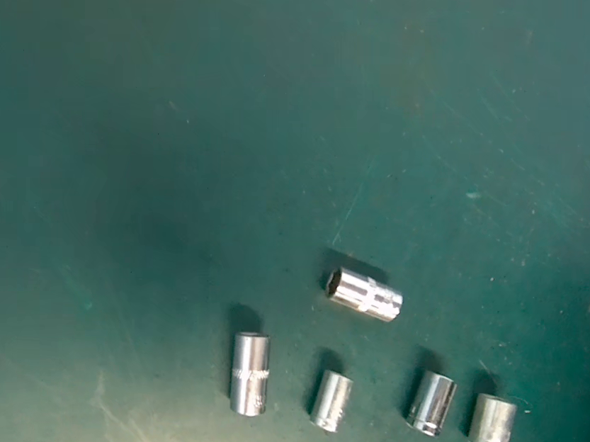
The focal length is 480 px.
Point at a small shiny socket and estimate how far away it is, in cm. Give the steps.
Position in the image: (251, 343)
Opposite edges: (246, 416), (253, 333)
Size in pixels = √((253 - 246)² + (416 - 333)²) = 83 px
Physical size ≈ 2.7 cm
Distance = focal length × physical size / size in pixels = 480 × 2.7 / 83 = 15.6 cm
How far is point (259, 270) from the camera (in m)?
0.168
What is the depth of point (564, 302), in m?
0.192
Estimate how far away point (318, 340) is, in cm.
17.4
